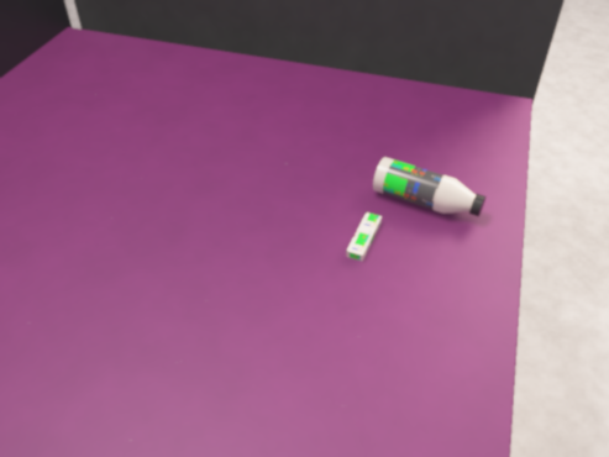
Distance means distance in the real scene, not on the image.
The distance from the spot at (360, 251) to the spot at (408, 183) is 13 centimetres.
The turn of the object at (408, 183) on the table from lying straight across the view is 28 deg.
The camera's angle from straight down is 47 deg.
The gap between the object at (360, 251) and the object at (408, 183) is 5 centimetres.
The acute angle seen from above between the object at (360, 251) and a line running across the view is 67 deg.
